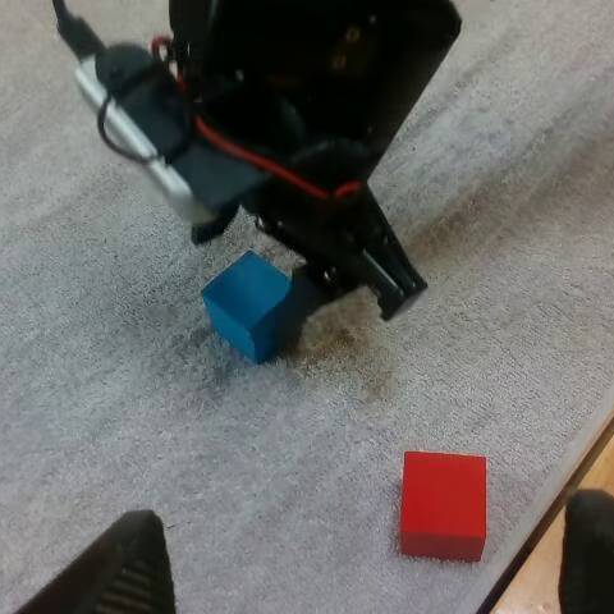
[INFO] the red cube seen at <444, 503> grip opening (centimeters): 3.6
[INFO] viewer distance to the blue cube seen at <248, 305> (centimeters): 41.8
